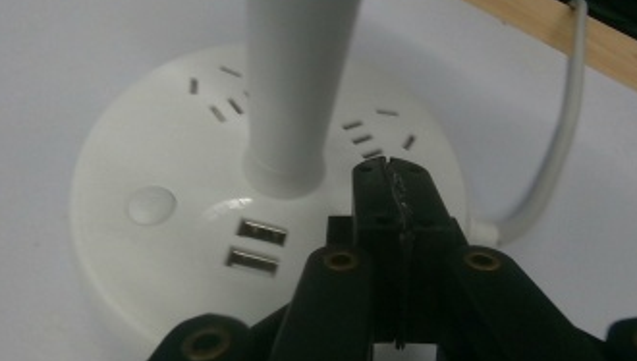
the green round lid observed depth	no green round lid in view
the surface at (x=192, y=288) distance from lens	10 cm
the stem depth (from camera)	8 cm
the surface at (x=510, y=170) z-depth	18 cm
